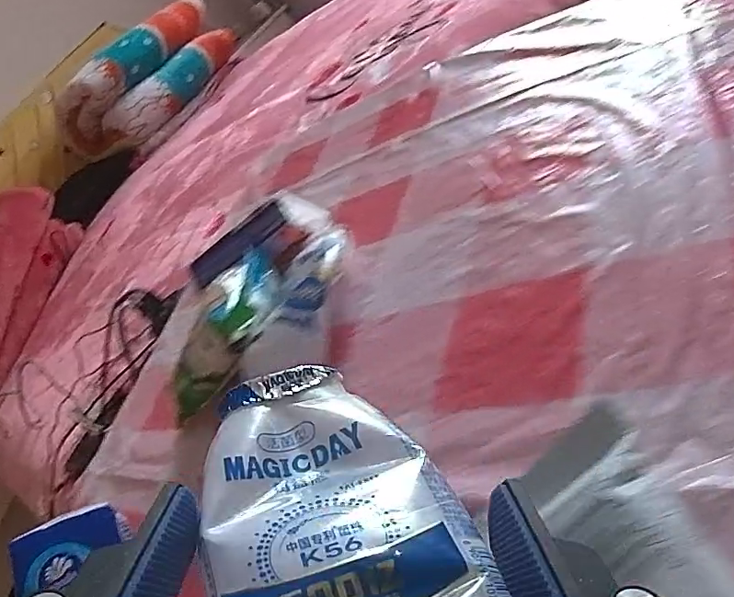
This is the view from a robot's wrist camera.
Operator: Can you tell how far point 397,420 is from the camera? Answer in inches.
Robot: 8.4in.
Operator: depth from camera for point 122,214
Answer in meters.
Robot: 1.495m.
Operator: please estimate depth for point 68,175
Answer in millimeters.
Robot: 2056mm.
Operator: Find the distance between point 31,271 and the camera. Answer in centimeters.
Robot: 153.6cm.
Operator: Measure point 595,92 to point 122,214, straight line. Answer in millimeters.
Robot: 1474mm.
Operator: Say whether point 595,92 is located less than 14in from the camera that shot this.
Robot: Yes.
